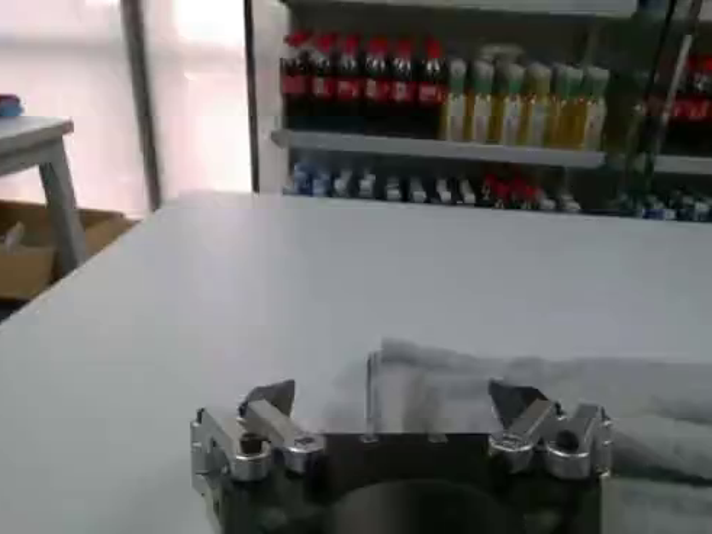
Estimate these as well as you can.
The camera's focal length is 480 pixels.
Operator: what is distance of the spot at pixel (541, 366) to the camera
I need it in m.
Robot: Approximately 0.282 m.
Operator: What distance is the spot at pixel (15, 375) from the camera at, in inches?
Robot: Roughly 10.3 in from the viewpoint.
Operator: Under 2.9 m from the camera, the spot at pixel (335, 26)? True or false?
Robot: True
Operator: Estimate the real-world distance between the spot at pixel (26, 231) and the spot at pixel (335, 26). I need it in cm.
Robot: I'd say 158.3 cm.
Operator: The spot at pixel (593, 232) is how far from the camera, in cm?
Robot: Approximately 50.8 cm.
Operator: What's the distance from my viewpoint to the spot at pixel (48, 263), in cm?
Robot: It's roughly 171.9 cm from the lens.
